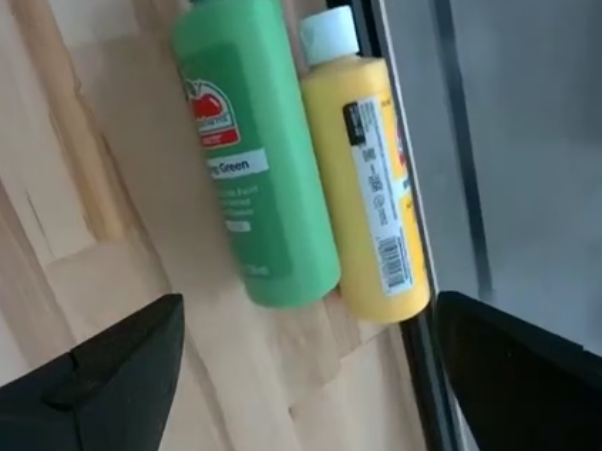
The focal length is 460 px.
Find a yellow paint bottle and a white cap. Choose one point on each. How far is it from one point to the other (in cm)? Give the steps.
Yellow paint bottle: at (360, 154), depth: about 22.5 cm
White cap: at (326, 29), depth: about 21.6 cm
Offset across the image: about 6.0 cm
Depth offset = 22.5 - 21.6 = 0.9 cm
Straight-line distance = sqrt(offset across the image^2 + depth offset^2) = sqrt(6.0^2 + 0.9^2) = 6.1 cm
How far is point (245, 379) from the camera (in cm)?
26.6
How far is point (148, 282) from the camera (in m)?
0.23
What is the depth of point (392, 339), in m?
0.32
